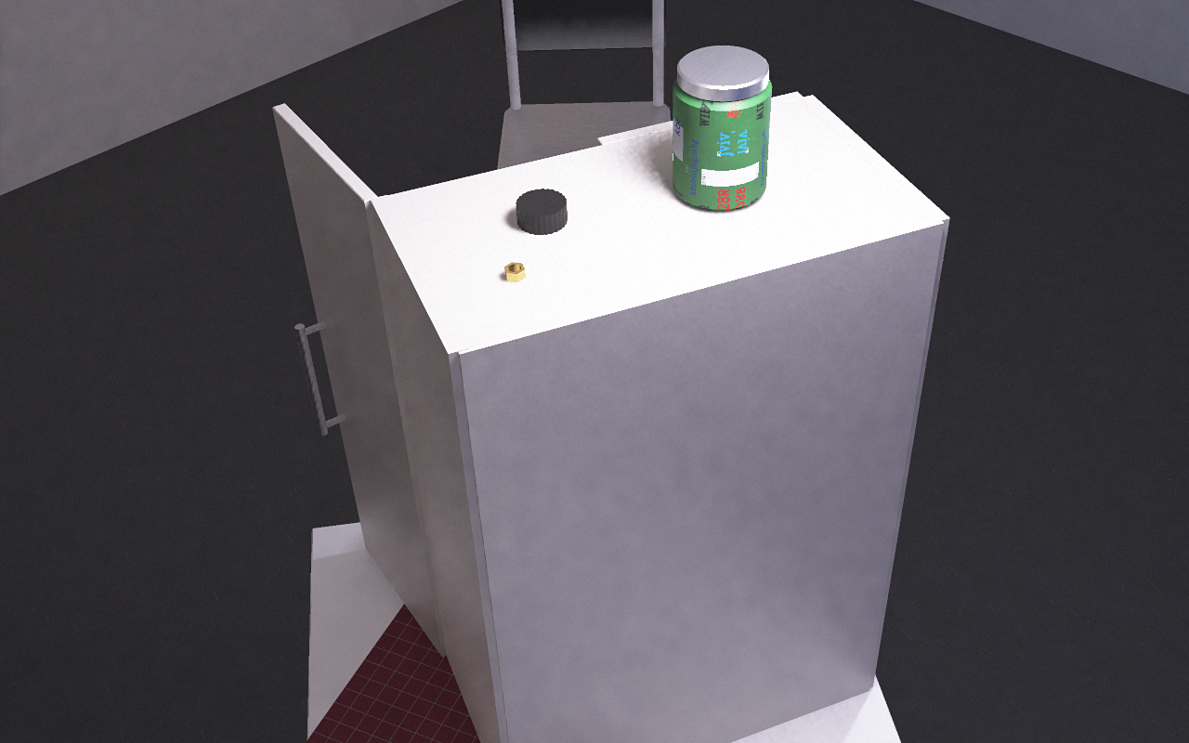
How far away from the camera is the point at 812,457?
50.14 inches

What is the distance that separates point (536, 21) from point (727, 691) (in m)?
2.32

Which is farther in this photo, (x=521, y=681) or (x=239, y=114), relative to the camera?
(x=239, y=114)

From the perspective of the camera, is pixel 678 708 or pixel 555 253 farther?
pixel 678 708

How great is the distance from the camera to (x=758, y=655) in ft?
4.73

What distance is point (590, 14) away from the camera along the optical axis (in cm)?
338.4

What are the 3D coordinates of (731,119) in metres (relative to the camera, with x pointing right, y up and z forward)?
(0.114, 0.210, 1.109)

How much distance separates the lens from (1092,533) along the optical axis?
293.9 cm

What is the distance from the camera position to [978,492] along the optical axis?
3.05 m

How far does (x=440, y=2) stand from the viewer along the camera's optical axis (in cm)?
508.7

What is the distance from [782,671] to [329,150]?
2.438 ft

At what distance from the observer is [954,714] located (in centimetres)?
259.1

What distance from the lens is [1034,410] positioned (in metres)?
3.25

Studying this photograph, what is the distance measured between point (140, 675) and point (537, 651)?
1.72m

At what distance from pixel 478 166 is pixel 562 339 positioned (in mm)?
3226

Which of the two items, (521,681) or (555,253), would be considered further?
(521,681)

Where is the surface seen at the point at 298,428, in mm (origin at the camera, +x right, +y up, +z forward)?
(-731, -141, 3293)
